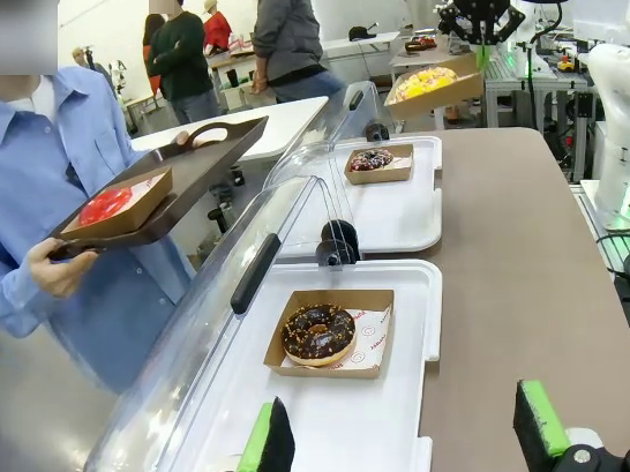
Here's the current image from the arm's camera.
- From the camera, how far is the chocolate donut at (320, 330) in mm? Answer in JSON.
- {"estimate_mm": 516}
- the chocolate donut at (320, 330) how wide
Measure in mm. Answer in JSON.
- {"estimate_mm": 88}
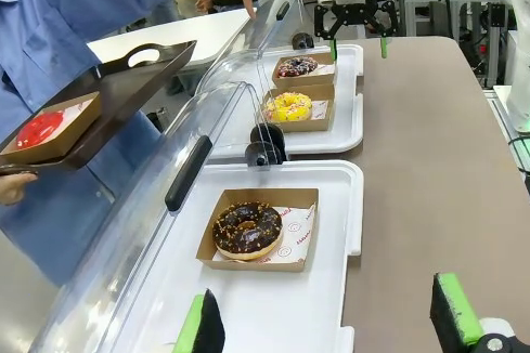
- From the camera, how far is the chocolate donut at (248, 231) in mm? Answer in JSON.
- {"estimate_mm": 507}
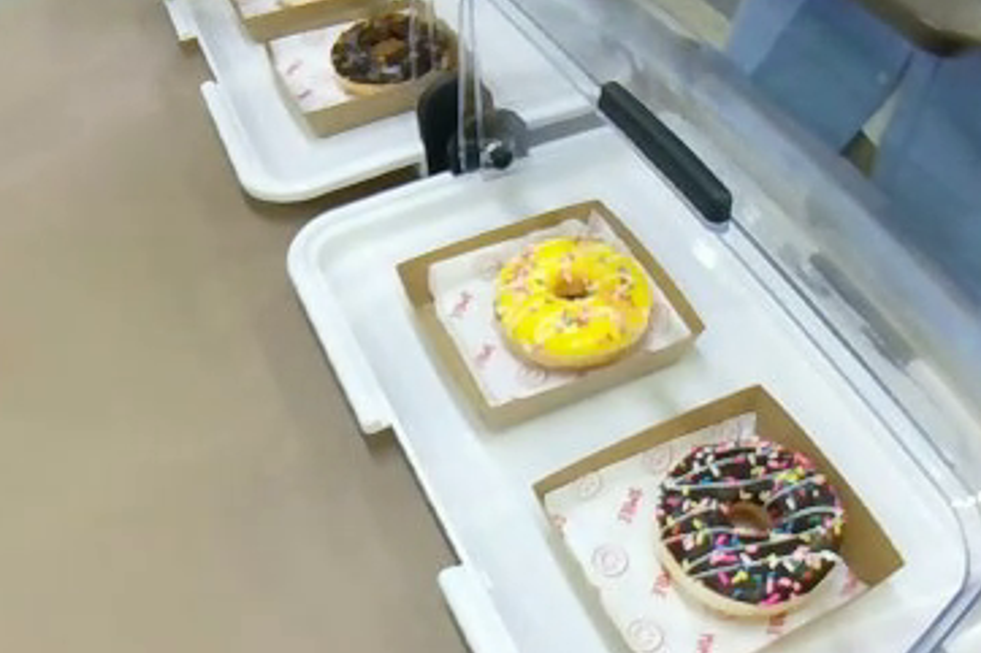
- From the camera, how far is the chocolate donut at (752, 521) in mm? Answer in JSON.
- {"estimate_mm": 459}
